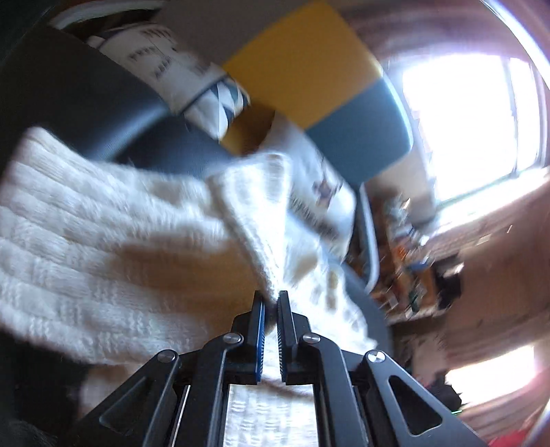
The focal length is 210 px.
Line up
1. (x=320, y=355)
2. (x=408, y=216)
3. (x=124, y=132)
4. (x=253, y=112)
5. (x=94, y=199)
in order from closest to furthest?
(x=320, y=355)
(x=94, y=199)
(x=124, y=132)
(x=253, y=112)
(x=408, y=216)

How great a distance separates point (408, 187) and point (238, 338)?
150.9 centimetres

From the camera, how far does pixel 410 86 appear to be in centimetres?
70.2

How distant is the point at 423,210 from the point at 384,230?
57.1cm

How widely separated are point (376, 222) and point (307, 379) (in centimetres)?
141.2

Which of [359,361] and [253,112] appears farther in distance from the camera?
[253,112]

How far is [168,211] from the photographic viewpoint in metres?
0.163

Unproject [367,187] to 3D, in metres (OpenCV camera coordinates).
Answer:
(0.618, -0.349, 1.218)

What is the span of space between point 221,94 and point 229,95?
37mm

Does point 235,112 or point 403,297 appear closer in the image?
point 235,112

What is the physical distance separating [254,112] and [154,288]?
673 mm

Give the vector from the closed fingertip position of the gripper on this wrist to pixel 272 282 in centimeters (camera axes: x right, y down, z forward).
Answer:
(0.1, -1.2, -1.2)

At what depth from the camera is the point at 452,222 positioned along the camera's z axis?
46.12 inches

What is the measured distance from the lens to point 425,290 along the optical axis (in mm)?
1734

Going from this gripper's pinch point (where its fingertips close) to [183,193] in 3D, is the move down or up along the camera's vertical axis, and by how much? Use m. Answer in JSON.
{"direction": "up", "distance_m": 0.079}

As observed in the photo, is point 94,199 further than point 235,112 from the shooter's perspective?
No

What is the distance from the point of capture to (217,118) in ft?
1.359

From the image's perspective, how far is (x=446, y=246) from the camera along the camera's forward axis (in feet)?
4.149

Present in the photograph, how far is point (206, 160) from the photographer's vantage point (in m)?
0.222

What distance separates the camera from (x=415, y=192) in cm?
120.8

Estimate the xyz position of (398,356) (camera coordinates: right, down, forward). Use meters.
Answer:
(1.692, 1.505, 2.121)

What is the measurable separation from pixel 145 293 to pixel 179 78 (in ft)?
1.448

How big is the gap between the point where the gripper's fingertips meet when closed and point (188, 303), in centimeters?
7.1

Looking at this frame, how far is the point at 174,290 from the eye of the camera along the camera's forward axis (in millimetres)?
151

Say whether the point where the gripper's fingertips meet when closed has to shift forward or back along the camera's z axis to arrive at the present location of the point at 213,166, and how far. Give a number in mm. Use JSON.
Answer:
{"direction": "forward", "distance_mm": 99}

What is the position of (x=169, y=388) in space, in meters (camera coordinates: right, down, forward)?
(-0.032, 0.047, 0.050)

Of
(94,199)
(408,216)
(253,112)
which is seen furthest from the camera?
(408,216)
